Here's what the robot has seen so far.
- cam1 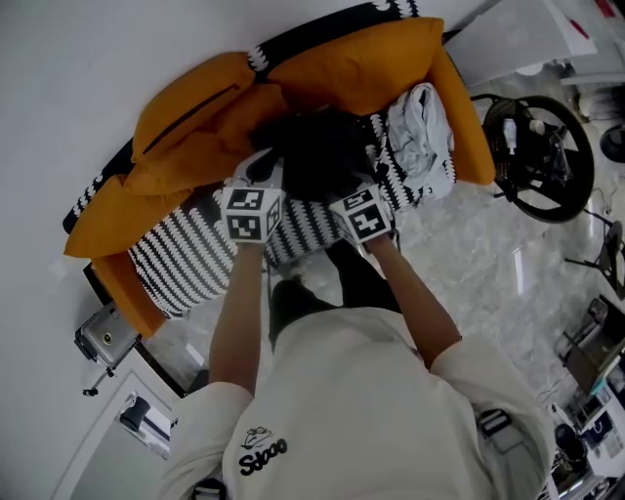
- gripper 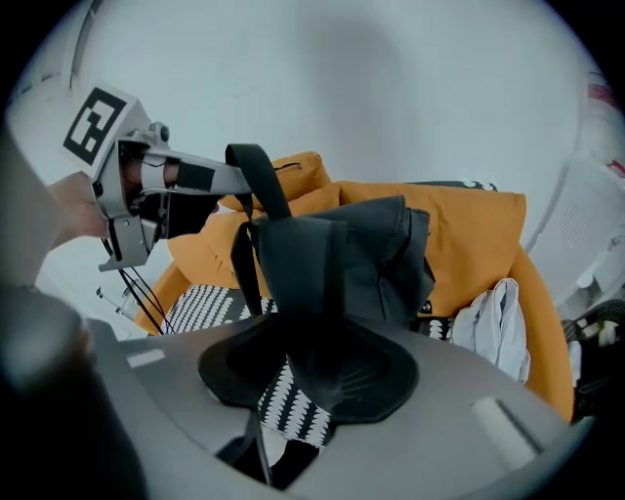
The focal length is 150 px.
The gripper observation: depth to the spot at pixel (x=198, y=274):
68 centimetres.
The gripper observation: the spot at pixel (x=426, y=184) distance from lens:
35 centimetres.
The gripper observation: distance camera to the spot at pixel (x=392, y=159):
35 centimetres.
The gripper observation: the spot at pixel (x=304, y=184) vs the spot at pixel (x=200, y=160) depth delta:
23 centimetres.
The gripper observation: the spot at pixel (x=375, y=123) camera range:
30 centimetres.
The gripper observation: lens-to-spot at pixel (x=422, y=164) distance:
33 centimetres.
